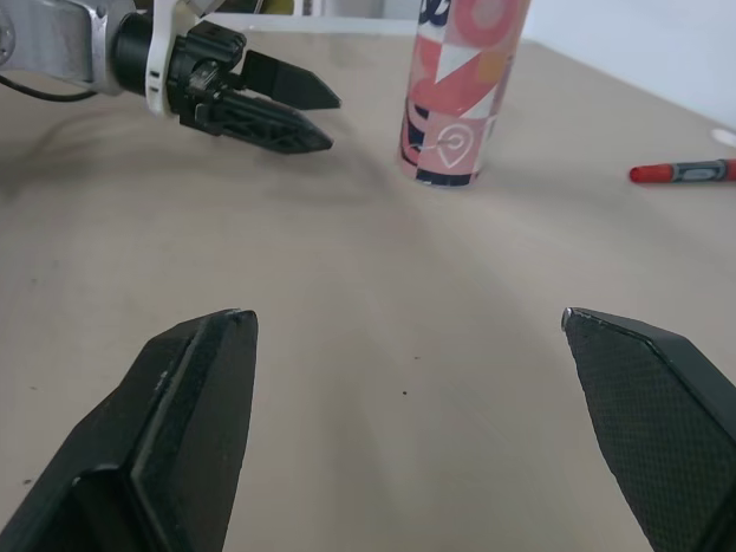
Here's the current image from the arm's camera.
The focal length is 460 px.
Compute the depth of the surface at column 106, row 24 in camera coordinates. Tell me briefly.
About 27.3 centimeters from the camera.

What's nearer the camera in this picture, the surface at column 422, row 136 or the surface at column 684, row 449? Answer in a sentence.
Pretty sure it's the surface at column 684, row 449.

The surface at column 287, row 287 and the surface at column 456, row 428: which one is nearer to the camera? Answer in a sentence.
It's the surface at column 456, row 428.

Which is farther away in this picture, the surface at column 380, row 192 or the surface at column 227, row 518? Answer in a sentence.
The surface at column 380, row 192 is deeper.

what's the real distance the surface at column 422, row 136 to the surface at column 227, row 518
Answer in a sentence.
My estimate is 28.8 centimeters.

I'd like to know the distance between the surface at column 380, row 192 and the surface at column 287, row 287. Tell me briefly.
Around 12.2 centimeters, point to point.

